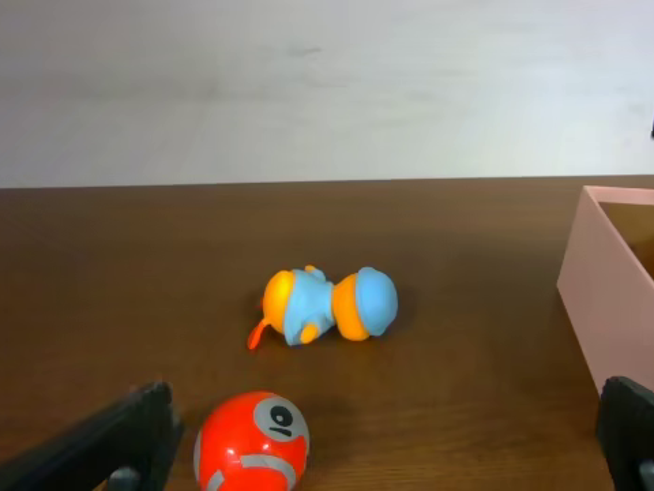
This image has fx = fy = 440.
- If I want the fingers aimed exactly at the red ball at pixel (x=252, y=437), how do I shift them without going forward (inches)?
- left 2.6 inches, down 4.1 inches
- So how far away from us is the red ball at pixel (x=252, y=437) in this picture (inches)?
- 8.4 inches
